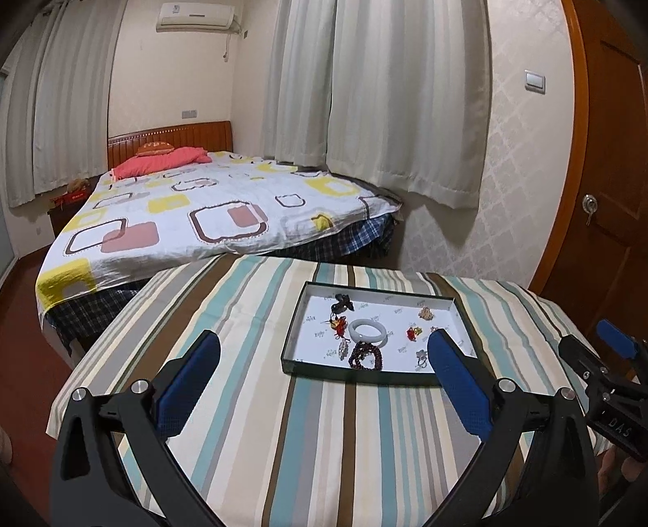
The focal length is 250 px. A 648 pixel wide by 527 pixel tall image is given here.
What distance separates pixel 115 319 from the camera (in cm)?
39.1

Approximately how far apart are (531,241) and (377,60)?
1.034 m

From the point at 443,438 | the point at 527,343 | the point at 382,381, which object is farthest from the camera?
the point at 527,343

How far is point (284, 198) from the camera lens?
1.002 meters

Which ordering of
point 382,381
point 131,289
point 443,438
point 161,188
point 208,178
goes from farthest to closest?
point 208,178, point 161,188, point 131,289, point 382,381, point 443,438

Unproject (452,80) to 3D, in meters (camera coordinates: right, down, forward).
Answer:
(0.484, -0.692, 0.675)

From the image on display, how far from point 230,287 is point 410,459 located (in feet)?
1.586

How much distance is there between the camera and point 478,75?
62.7 cm

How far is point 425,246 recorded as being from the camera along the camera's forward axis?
115.6 centimetres

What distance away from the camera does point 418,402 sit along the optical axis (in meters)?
0.321

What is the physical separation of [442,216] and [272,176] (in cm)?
91.3

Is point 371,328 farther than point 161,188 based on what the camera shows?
No

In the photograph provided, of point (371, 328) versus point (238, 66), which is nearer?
point (371, 328)

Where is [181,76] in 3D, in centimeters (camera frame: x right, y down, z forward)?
(-148.5, -194.2, 176.3)

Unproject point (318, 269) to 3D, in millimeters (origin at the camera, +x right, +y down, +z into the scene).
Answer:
(-15, 16, 644)

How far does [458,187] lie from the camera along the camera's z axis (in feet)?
2.794

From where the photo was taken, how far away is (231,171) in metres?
1.495

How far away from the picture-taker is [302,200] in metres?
1.019

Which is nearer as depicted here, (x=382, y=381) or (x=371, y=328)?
(x=382, y=381)

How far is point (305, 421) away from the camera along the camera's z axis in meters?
0.290

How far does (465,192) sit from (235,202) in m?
0.895

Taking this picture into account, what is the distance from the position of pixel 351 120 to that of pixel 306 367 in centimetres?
119.4

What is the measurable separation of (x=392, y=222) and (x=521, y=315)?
2.628 feet
